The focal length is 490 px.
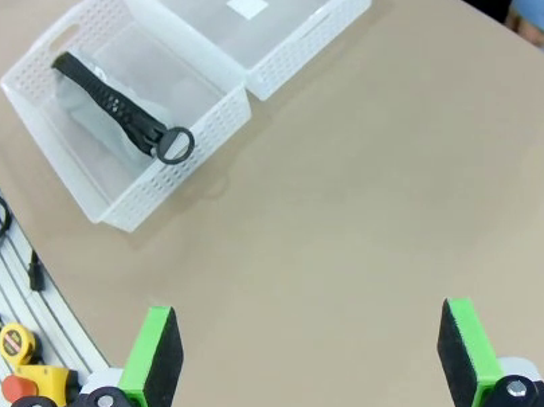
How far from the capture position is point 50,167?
1.947ft

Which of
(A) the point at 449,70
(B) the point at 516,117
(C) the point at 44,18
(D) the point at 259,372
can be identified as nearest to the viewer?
(D) the point at 259,372

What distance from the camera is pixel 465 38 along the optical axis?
53.2 cm

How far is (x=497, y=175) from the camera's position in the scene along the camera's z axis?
1.533 feet

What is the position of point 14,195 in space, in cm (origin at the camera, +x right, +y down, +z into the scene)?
(-34.5, -0.7, 59.2)

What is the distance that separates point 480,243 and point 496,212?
0.122 feet

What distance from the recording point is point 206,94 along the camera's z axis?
57.6 centimetres

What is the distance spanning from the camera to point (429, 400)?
1.339 feet

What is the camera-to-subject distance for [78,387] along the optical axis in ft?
2.01

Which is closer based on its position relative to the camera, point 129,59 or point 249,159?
point 249,159

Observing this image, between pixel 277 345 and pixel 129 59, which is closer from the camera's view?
pixel 277 345

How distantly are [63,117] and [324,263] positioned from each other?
40.6 cm

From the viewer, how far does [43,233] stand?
56.0cm

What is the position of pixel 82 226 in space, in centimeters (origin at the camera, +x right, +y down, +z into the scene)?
(-22.5, 2.9, 55.2)

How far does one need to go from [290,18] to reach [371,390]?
1.469ft

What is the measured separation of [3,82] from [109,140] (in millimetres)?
176

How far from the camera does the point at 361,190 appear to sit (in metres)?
0.49

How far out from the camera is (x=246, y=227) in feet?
1.67

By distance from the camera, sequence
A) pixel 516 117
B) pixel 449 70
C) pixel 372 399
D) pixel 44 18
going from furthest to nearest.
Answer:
pixel 44 18 → pixel 449 70 → pixel 516 117 → pixel 372 399

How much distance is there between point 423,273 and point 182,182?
0.28 m

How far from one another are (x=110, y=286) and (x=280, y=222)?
20.1cm

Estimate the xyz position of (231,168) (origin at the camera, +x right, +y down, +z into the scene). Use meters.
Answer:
(-0.044, -0.038, 0.535)

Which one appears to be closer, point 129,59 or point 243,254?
point 243,254
